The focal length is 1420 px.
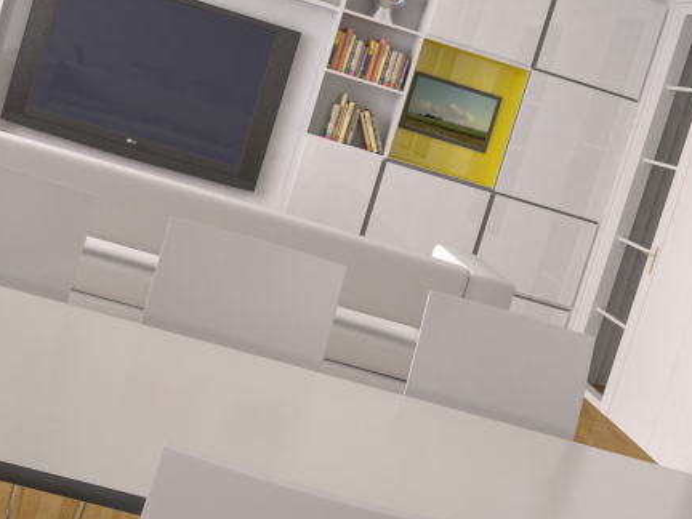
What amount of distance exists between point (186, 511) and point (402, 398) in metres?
1.68

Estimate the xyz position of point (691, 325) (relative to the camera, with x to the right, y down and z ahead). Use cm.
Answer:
(179, 34, 732)

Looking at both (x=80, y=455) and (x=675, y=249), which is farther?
(x=675, y=249)

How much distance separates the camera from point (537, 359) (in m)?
3.78

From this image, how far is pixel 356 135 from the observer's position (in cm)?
928

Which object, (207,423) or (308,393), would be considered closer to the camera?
(207,423)

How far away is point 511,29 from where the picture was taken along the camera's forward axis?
8.98 metres

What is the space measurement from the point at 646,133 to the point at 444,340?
17.8 feet

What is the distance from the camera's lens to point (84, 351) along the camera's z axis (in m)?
2.83

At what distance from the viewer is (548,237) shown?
9.22 meters

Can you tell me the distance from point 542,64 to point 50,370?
683 cm

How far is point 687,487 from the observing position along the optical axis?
10.7 feet

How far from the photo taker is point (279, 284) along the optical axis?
3684 millimetres

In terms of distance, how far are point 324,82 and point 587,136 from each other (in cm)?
174

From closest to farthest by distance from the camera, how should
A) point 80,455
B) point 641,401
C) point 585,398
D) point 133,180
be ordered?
point 80,455 → point 133,180 → point 641,401 → point 585,398

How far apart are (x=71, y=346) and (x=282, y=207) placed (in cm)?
621

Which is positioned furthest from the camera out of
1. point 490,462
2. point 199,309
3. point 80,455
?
point 199,309

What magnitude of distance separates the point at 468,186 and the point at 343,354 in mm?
4000

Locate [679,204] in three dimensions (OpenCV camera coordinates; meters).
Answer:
(1.88, -0.31, 7.95)

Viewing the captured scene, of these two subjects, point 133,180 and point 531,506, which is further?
point 133,180

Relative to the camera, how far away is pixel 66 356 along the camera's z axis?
275 centimetres

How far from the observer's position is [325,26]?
30.0ft

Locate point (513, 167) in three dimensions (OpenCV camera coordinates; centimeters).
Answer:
(108, -59, 912)
